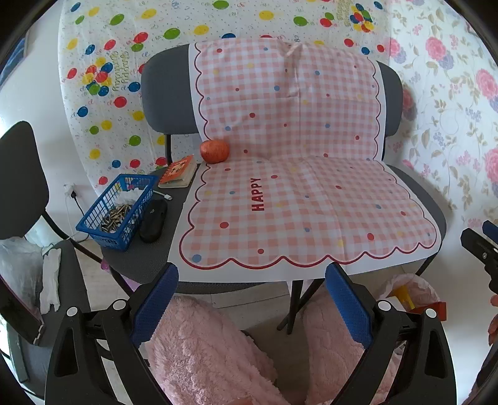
The blue basket at (120,239) doesn't move, so does the pink checked cloth at (303,190) have to travel farther from the camera or closer to the camera to get to it?
a) farther
b) closer
b
To end up at the pink checked cloth at (303,190), should the red apple at (215,151) be nudged left or right?
a) left
b) right
b
Which way along the image's horizontal axis does the pink checked cloth at (303,190) need to go to meet the small orange notebook at (180,172)? Pick left or right.
a) right
b) left
b
To put the blue basket at (120,239) where the red apple at (215,151) is, should it go right or left in the photo?
a) left
b) right
b
Determine whether the red apple at (215,151) is down or up from the blue basket at (120,239) in the image.
a) up
b) down
a
Quick one: is the blue basket at (120,239) closer to the lens than the small orange notebook at (180,172), or farther?
a) farther
b) closer
b
Tell me whether the blue basket at (120,239) has to head closer to the camera or farther from the camera to reach the red apple at (215,151).
a) closer
b) farther
b
